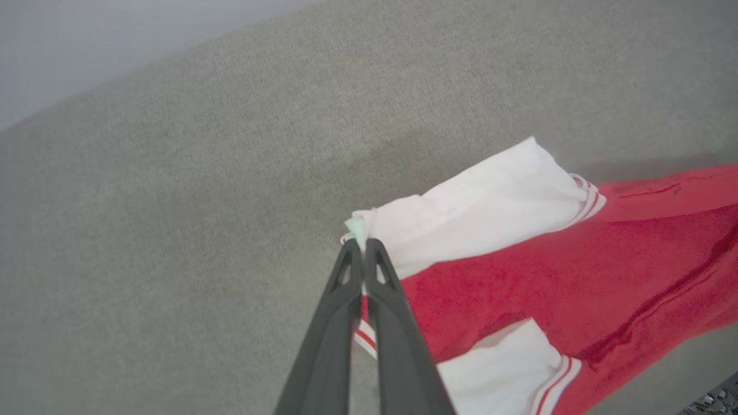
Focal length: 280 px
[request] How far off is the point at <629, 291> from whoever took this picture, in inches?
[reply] around 9.9 inches
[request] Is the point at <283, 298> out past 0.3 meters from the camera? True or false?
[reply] false
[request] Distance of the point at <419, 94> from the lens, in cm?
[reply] around 27.2 centimeters
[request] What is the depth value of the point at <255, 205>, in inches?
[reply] around 9.4 inches
